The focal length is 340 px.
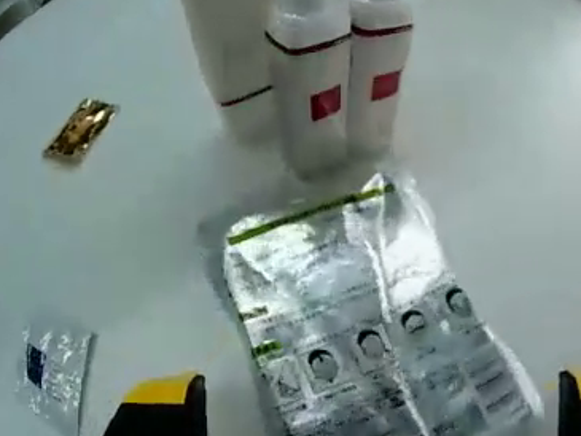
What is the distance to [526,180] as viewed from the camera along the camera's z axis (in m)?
0.166

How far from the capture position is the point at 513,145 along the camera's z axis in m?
0.180

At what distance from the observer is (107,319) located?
15.4 cm

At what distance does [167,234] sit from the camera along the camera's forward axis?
6.85 inches

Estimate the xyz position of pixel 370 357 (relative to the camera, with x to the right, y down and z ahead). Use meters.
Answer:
(0.032, 0.059, 0.130)

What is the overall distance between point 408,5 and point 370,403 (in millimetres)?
163

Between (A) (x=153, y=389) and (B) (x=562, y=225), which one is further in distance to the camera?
(B) (x=562, y=225)

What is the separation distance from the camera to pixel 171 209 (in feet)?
0.597

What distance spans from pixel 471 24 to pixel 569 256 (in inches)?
10.26

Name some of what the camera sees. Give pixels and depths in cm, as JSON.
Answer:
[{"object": "silver sachet", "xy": [365, 344], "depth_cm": 13.3}]

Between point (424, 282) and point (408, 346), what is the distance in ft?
0.102

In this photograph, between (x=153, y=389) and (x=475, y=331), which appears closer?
(x=153, y=389)

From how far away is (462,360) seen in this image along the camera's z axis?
122 mm

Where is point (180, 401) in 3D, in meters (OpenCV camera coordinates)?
(-0.036, 0.052, 0.086)

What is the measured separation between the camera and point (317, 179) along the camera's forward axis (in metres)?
0.180

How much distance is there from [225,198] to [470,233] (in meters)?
0.130

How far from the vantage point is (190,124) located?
215 millimetres
